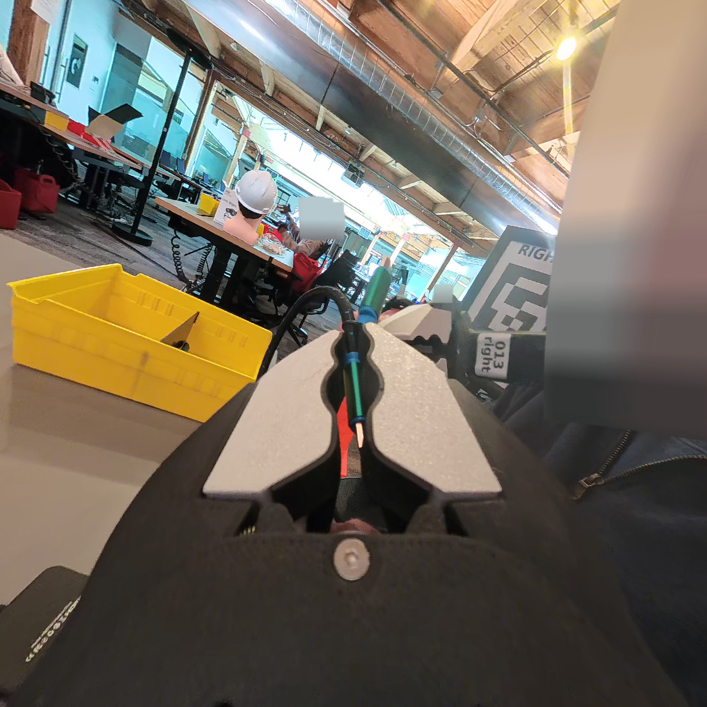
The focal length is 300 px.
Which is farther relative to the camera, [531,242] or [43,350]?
[531,242]

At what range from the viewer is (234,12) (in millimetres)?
3124

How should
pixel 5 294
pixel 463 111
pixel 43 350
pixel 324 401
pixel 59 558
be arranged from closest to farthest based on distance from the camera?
pixel 324 401, pixel 59 558, pixel 43 350, pixel 5 294, pixel 463 111

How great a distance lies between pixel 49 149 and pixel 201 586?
401.5cm

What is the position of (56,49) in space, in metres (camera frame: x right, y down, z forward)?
(-4.075, -4.171, 4.070)

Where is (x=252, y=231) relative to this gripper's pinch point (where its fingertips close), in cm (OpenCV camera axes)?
(-57.7, -68.7, 155.8)

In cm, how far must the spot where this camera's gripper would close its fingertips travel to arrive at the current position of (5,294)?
63.1

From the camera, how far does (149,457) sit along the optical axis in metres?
0.34

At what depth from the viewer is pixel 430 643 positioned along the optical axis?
41 millimetres

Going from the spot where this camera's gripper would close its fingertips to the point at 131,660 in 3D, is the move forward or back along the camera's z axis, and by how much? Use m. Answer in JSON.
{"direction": "back", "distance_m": 0.104}

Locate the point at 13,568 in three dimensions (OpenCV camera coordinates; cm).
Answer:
(-24.7, 15.6, 21.5)

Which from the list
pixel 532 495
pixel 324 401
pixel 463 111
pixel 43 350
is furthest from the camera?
pixel 463 111

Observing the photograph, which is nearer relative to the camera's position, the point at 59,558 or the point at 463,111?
the point at 59,558

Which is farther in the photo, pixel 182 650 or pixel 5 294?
pixel 5 294

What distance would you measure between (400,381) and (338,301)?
69mm

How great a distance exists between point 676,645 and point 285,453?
0.25 meters

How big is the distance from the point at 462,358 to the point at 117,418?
1.345 ft

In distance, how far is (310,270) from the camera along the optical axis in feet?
8.45

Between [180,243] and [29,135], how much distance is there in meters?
1.86

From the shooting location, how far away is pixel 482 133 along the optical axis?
376.3cm

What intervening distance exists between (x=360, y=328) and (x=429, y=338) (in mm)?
97

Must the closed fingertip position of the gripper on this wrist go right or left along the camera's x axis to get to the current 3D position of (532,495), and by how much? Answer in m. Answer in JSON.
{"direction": "right", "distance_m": 0.037}

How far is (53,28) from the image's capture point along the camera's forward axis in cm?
395.8

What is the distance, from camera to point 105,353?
36.5 cm

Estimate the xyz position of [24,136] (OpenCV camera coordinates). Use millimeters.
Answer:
(-2564, -1692, 2309)

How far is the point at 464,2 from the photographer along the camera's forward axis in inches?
105.19

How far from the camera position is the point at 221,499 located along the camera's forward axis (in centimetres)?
6.2
